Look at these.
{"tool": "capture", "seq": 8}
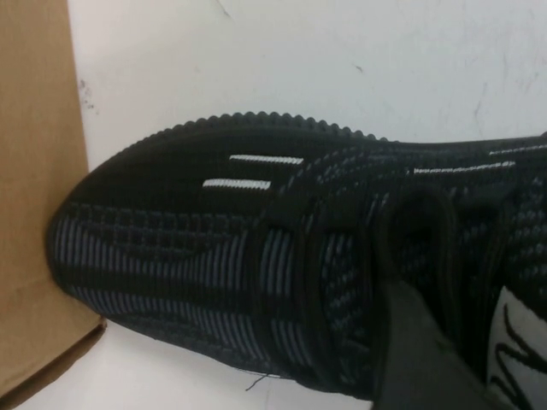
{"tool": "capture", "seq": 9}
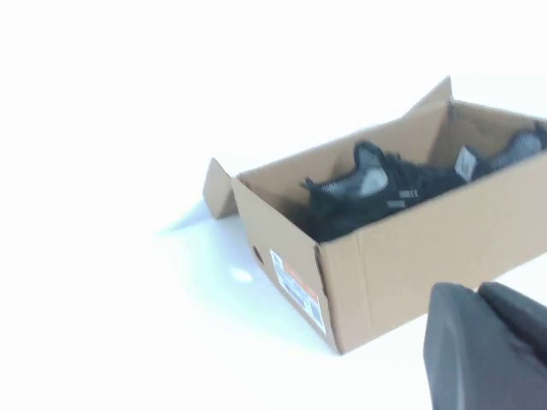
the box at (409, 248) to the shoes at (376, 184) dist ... 16.1 centimetres
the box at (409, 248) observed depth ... 45.8 centimetres
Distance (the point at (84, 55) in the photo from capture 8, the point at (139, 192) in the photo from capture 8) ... 8.9 centimetres
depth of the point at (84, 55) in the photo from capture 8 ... 22.2 centimetres
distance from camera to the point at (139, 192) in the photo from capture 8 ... 16.8 centimetres
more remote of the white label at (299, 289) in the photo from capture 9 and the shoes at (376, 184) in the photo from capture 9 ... the shoes
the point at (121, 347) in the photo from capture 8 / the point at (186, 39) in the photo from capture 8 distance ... 14.8 centimetres
